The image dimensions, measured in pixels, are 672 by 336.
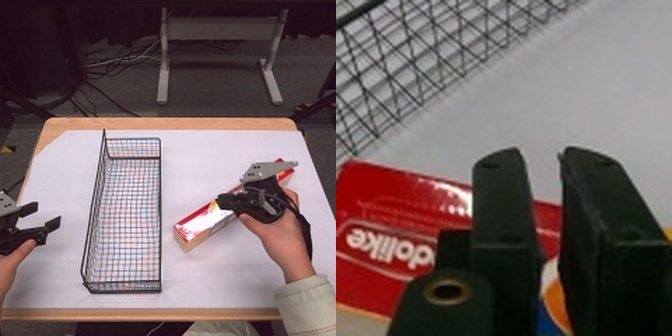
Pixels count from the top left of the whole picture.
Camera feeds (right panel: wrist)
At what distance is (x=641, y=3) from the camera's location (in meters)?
0.311

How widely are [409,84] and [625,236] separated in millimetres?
230

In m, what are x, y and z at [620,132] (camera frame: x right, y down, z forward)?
(0.053, -0.017, 0.269)

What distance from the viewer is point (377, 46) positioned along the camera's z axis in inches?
11.92

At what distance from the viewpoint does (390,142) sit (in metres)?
0.272

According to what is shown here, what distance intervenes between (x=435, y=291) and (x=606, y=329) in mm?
23

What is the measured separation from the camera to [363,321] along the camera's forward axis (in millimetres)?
188

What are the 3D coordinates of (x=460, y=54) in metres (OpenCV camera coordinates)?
(-0.023, -0.058, 0.297)

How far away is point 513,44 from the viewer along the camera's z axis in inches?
11.82

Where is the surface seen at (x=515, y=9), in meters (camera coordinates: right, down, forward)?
(0.006, -0.086, 0.312)

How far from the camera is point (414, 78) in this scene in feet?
0.955

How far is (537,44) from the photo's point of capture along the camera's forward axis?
0.983 ft

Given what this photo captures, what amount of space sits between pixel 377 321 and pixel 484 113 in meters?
0.125

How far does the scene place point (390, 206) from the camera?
197mm

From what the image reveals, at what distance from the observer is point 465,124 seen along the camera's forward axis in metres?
0.275

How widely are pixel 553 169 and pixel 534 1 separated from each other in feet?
0.352
